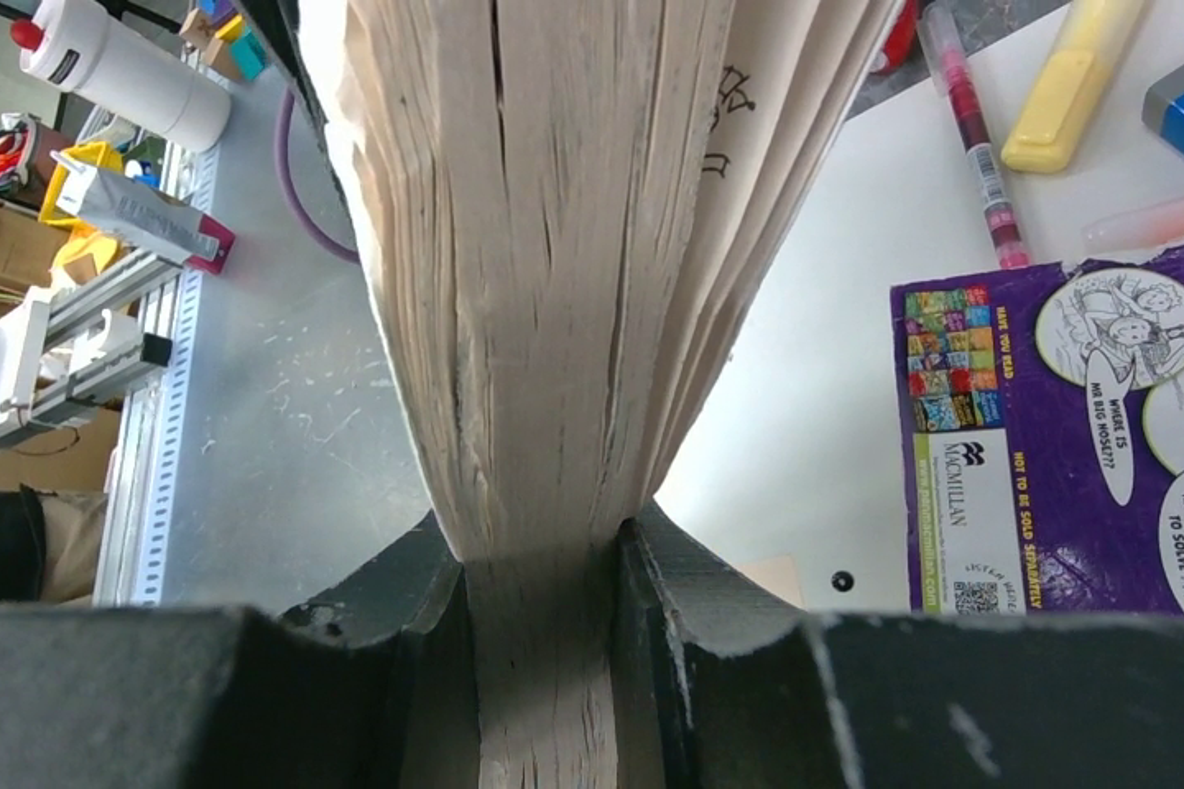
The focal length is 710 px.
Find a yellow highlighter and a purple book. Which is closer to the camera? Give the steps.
Yellow highlighter: at (1071, 91), depth: about 26.8 cm
Purple book: at (1076, 373), depth: about 22.8 cm
Comparison: 22.8 < 26.8
Answer: purple book
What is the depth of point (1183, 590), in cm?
19.6
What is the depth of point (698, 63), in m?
0.066
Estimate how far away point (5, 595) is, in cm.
76.2
